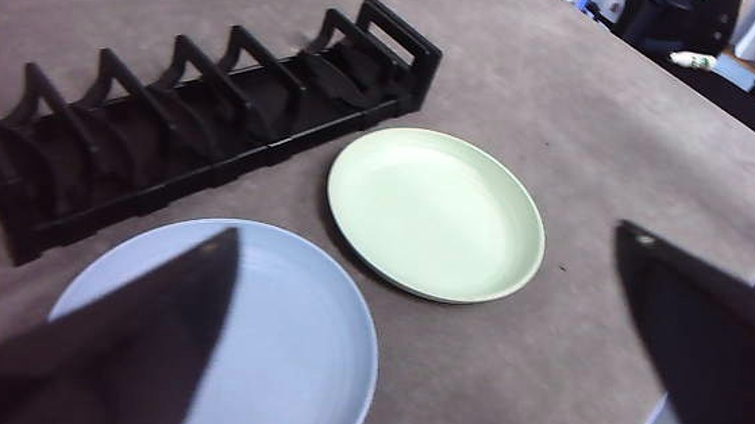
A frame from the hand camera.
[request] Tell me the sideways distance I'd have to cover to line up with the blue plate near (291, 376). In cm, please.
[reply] left by 9.1 cm
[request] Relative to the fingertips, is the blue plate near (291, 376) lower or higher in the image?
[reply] lower
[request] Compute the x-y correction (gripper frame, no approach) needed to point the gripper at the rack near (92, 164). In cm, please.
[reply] left by 22.4 cm and down by 9.9 cm
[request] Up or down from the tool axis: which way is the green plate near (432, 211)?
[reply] down
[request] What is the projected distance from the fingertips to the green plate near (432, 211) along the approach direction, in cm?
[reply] about 38.8 cm
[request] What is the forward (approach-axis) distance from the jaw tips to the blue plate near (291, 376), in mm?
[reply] about 206 mm
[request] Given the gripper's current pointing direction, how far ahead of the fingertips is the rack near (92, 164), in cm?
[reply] about 26.0 cm
